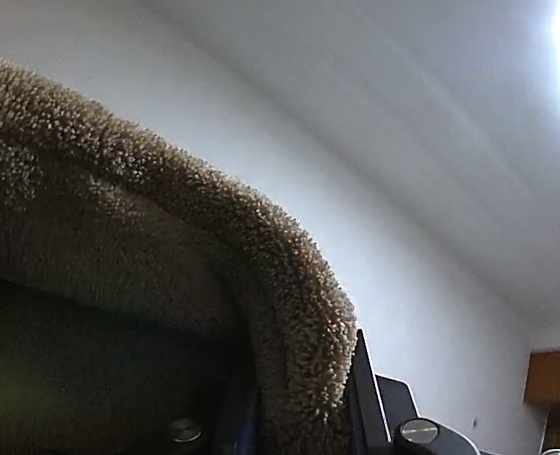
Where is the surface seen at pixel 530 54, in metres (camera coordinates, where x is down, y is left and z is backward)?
(-0.794, -1.137, -1.754)

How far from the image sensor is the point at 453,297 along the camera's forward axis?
3099 mm

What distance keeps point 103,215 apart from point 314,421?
0.056m

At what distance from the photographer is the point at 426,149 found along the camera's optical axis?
245.4cm

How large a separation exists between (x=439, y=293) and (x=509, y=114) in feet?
4.563

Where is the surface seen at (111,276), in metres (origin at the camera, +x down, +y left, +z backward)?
(0.010, 0.035, -0.091)

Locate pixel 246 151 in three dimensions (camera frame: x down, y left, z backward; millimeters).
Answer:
(-390, 173, -2327)

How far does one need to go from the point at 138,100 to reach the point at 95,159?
211.7 centimetres

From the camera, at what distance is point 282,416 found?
0.082 m

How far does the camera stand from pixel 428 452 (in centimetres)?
6.6

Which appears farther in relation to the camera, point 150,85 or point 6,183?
point 150,85

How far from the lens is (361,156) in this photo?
104.51 inches

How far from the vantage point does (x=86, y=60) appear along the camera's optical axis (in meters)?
1.892

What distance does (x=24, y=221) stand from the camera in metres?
0.085

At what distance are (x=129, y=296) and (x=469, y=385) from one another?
3445 millimetres

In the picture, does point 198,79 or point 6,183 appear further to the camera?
point 198,79

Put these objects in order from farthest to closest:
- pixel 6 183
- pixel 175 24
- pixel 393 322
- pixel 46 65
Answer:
1. pixel 393 322
2. pixel 175 24
3. pixel 46 65
4. pixel 6 183

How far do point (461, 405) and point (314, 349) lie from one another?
3.353 m

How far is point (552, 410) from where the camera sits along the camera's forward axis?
3.508 metres

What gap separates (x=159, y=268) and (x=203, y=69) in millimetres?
2358

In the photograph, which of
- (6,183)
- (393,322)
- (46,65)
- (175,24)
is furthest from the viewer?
(393,322)

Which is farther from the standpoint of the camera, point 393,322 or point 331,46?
point 393,322

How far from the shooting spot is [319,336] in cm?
8.5
